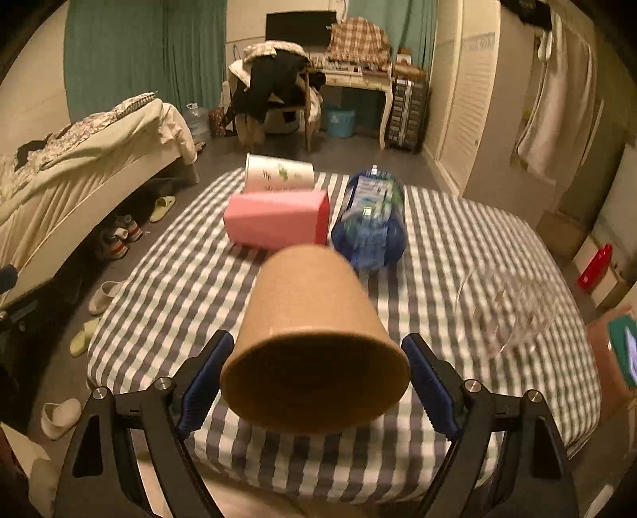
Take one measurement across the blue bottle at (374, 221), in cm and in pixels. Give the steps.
Actual size ≈ 5.8 cm
Edge pixels: (343, 210), (406, 233)
Apparent size = sqrt((406 - 343)^2 + (233 - 210)^2) = 67 px
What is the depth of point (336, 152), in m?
1.897
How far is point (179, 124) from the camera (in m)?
1.096
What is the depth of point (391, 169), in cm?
172.6
